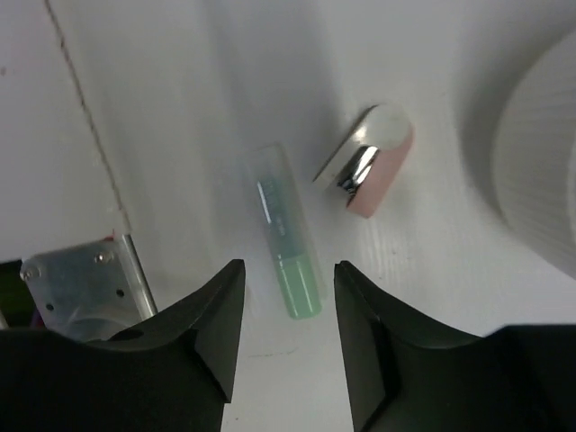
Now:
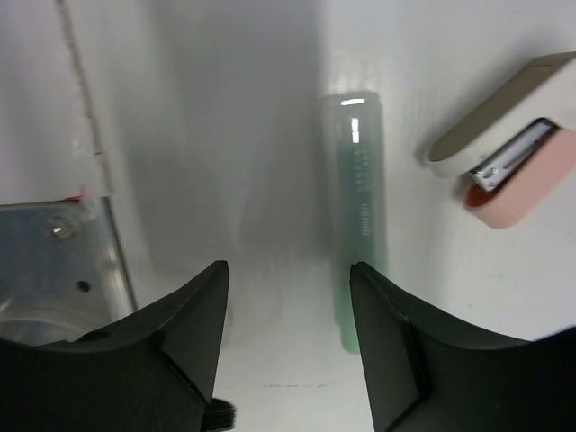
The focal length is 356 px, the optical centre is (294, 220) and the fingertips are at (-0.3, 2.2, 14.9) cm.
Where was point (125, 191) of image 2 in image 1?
[139, 229]
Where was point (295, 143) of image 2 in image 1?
[230, 183]
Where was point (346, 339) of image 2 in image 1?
[290, 307]
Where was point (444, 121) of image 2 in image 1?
[321, 156]
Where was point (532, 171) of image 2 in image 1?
[372, 179]
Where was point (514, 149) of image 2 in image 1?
[356, 167]
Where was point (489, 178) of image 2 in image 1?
[347, 187]
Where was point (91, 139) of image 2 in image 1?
[116, 201]
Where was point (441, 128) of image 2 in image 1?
[320, 160]
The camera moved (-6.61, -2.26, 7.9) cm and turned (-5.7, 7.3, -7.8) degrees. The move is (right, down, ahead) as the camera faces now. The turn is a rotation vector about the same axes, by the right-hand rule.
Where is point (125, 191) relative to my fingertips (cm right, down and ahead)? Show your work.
Match in image 1: (139, 229)
Lens distortion: small
Without the rotation = (139, 229) rotated by (5.7, -7.3, 7.8) degrees = (83, 167)
Disparity in x = 83 - 125 = -42 px
Pixels from centre = 83 - 294 = -211 px
Depth = (focal length * move right - pixels from centre * move ahead) / disparity = (356 * (-6.61) - (-211) * 7.9) / (-42) = (-2353.16 - (-1666.9)) / (-42) = -686.26 / (-42) = 16.3 cm
Right of the camera = (x - centre x) * depth / focal length = (125 - 294) * 16.3 / 356 = -7.7 cm
Down from the camera = (y - centre y) * depth / focal length = (191 - 220) * 16.3 / 356 = -1.3 cm
Offset = (right, down, depth) - fingertips = (-7.7, -1.3, 16.3) - (-0.3, 2.2, 14.9) = (-7.4, -3.5, 1.4) cm
If I closed now, would that point be between the fingertips? no
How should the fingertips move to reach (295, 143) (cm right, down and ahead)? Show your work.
Match in image 1: (230, 183)
Lens distortion: small
Without the rotation = (230, 183) rotated by (5.7, -7.3, 7.8) degrees = (189, 133)
Disparity in x = 189 - 295 = -106 px
Pixels from centre = 189 - 294 = -105 px
Depth = (focal length * move right - pixels from centre * move ahead) / disparity = (356 * (-6.61) - (-105) * 7.9) / (-106) = (-2353.16 - (-829.5)) / (-106) = -1523.66 / (-106) = 14.4 cm
Right of the camera = (x - centre x) * depth / focal length = (295 - 294) * 14.4 / 356 = 0.0 cm
Down from the camera = (y - centre y) * depth / focal length = (143 - 220) * 14.4 / 356 = -3.1 cm
Offset = (right, down, depth) - fingertips = (0.0, -3.1, 14.4) - (-0.3, 2.2, 14.9) = (0.3, -5.3, -0.5) cm
If I closed now, would that point be between the fingertips? no
